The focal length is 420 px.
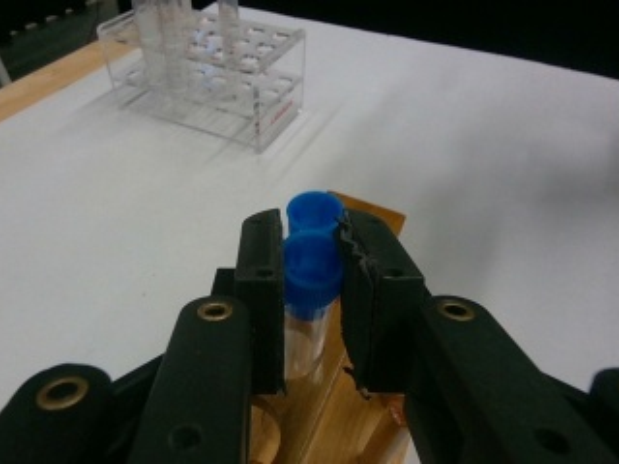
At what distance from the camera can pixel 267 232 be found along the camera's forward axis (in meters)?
0.09

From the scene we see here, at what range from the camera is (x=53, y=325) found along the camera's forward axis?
0.729 ft

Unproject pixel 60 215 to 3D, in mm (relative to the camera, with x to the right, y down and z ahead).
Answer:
(-176, -12, 281)

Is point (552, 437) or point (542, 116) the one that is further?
point (542, 116)

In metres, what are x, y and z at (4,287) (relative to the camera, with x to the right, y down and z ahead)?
(-0.185, 0.033, 0.237)

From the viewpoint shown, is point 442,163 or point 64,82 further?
point 64,82

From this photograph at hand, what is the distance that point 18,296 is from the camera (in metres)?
0.23

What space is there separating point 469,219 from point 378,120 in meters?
0.13

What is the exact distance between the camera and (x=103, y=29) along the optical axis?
33.3 cm

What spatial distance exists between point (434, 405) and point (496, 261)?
22.8cm

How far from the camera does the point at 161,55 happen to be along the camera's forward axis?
32.5cm

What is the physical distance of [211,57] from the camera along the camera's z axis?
12.04 inches

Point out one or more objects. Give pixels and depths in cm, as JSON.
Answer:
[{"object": "brown wooden rack", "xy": [345, 406], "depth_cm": 18.9}, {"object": "blue cap", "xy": [310, 273], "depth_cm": 9.4}]

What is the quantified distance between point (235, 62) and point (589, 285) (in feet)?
0.90

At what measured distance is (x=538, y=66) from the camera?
47.1cm

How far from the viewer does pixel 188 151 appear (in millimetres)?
339

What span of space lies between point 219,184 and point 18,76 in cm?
191.1

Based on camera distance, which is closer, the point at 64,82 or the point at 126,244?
the point at 126,244
